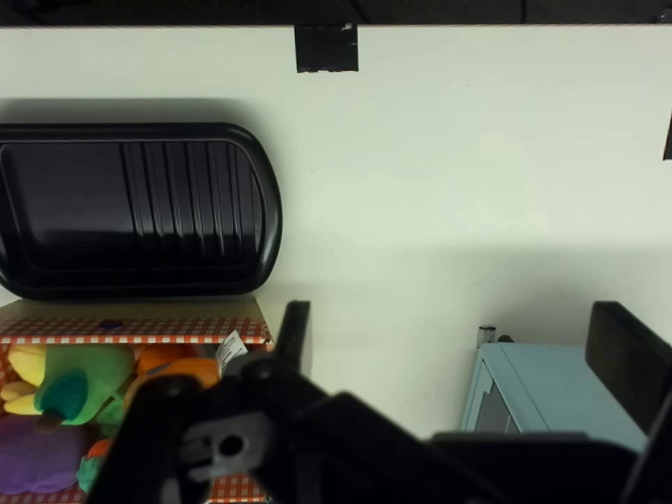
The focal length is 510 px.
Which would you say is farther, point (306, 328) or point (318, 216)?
point (318, 216)

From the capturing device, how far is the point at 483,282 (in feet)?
1.662

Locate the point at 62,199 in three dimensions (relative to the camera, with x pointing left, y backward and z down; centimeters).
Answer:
(23.6, -45.2, -4.5)

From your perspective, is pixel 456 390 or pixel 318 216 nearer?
pixel 318 216

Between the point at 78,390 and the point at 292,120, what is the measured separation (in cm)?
27.0

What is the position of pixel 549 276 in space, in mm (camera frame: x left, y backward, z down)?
(-213, -507, 24)

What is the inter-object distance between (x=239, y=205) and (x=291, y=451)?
1.238ft

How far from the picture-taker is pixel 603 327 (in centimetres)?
14.7

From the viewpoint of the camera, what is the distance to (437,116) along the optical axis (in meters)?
0.437

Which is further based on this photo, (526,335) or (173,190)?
(526,335)

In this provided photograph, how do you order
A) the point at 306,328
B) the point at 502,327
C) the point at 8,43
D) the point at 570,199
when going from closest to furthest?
the point at 306,328 < the point at 8,43 < the point at 570,199 < the point at 502,327

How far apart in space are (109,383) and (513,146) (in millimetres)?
394

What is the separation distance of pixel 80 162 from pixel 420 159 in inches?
11.41

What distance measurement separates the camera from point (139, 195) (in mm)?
452

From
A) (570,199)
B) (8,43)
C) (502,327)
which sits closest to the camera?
(8,43)

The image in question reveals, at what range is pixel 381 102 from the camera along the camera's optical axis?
43.0 cm

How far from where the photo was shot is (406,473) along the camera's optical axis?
3.05 inches

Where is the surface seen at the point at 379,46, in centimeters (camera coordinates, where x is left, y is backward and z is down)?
(-3.5, -41.3, -16.5)

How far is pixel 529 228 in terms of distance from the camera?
48.4 cm

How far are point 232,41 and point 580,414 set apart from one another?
1.339 ft

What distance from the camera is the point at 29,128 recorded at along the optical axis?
40.7cm

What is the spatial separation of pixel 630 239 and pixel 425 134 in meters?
0.233

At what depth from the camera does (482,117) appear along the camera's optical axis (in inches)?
17.28
